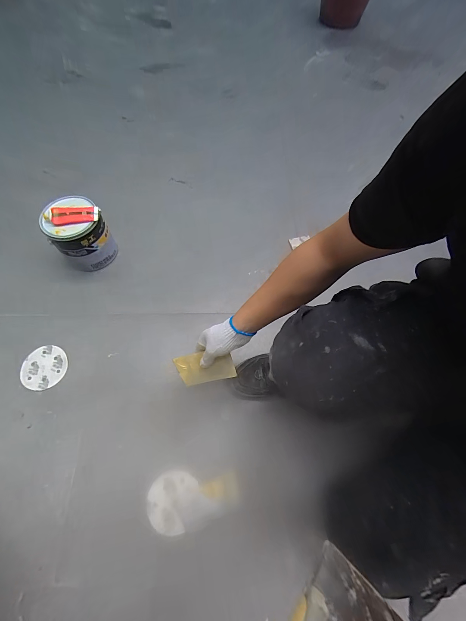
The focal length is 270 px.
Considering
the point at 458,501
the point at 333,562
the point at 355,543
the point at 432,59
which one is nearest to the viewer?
the point at 333,562

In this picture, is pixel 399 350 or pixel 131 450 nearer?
pixel 399 350

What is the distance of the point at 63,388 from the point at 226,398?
1.416ft

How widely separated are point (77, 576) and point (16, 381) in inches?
18.72

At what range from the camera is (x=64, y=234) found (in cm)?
77.7

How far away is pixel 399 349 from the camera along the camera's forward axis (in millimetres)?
451

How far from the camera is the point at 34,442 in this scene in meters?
0.662

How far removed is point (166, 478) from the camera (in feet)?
2.085

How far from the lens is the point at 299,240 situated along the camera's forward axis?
919 mm

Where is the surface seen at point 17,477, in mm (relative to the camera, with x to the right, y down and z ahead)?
(-482, 373, 613)

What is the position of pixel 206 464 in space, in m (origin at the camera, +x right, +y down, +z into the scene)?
(-0.061, 0.359, 0.641)

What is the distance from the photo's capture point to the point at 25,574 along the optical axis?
1.837 feet

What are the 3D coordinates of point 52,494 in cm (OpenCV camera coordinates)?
(-40.1, 40.9, 61.1)

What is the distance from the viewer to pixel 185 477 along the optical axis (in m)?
0.632

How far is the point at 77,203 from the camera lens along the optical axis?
0.807 metres

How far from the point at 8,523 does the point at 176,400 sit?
0.411 meters

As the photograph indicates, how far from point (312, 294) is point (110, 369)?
571mm

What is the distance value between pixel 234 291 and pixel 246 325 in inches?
13.37

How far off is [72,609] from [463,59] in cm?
237.2

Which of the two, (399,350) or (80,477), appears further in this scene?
(80,477)

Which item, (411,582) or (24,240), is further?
(24,240)

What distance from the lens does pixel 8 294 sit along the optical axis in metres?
0.906

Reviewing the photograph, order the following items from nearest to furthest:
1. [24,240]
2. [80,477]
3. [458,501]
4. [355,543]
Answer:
[458,501] < [355,543] < [80,477] < [24,240]
